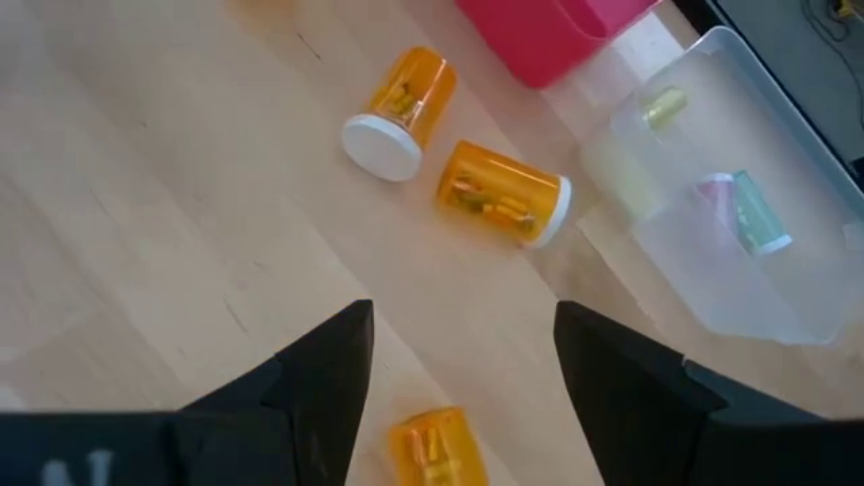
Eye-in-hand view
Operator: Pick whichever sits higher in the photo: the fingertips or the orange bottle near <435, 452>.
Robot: the fingertips
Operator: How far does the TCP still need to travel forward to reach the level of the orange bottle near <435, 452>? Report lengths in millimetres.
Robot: 67
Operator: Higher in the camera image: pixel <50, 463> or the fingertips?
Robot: the fingertips
